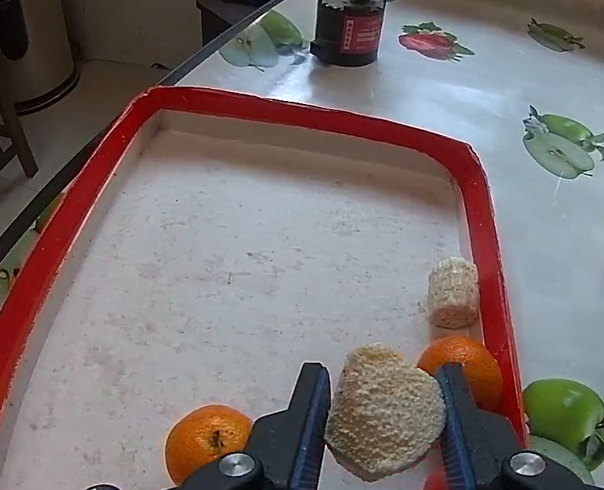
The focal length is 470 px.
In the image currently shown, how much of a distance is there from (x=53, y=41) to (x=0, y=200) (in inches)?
28.05

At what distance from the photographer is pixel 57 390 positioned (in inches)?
6.81

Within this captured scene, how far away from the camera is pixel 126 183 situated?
254mm

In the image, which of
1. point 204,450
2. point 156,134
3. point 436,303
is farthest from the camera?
point 156,134

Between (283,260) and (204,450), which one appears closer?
(204,450)

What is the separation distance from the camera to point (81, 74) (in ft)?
6.101

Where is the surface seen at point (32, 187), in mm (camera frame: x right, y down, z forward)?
(-928, -197, 1394)

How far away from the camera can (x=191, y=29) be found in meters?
1.669

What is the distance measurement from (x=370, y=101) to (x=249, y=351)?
0.756 feet

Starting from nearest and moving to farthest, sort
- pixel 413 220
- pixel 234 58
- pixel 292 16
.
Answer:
pixel 413 220
pixel 234 58
pixel 292 16

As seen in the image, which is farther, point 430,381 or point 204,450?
point 204,450

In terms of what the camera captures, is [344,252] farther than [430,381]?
Yes

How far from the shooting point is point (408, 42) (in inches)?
16.63

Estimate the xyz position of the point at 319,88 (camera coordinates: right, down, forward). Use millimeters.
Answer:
(11, -124, 355)

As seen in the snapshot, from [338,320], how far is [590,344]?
13.7 centimetres

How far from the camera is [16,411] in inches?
6.38

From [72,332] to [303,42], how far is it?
321mm

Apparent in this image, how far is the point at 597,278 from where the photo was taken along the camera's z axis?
0.237 m

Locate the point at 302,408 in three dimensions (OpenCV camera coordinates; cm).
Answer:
(-0.1, 3.7, 10.0)

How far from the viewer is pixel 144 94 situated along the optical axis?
0.261 meters

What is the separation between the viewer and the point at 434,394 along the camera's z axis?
0.102 meters

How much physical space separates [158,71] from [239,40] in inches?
66.62

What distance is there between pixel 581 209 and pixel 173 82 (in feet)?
1.043
